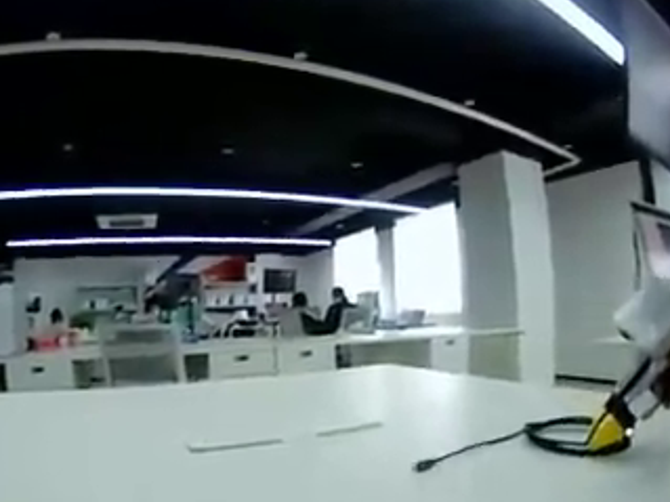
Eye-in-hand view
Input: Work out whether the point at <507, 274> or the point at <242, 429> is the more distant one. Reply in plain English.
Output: The point at <507, 274>, by depth.
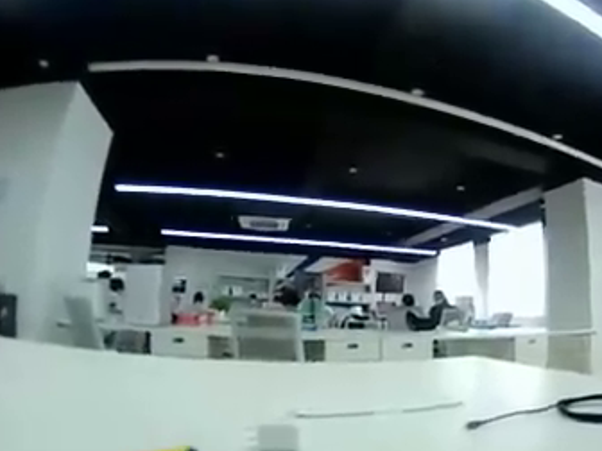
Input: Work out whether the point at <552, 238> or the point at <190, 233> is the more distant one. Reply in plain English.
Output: The point at <190, 233>, by depth.
